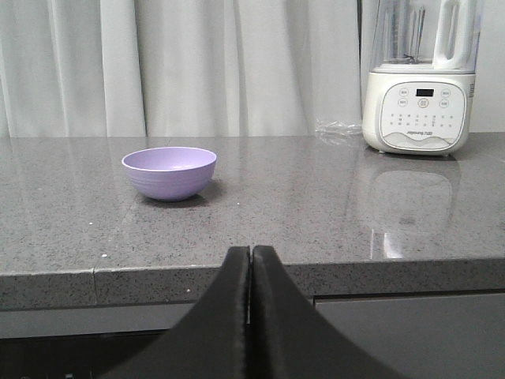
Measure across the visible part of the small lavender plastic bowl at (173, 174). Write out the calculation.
True span ≈ 11.5 cm
Edge pixels: (127, 174), (212, 174)
Apparent span = 212 - 127 = 85 px
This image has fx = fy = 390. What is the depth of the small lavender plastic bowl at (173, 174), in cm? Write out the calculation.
Distance = focal length × true span / apparent span = 390 × 11.5 / 85 = 52.8 cm
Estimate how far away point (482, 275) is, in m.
0.428
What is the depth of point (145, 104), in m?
0.982
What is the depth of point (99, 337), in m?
0.432
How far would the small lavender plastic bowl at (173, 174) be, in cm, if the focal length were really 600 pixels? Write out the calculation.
Distance = focal length × true span / apparent span = 600 × 11.5 / 85 = 81.2 cm
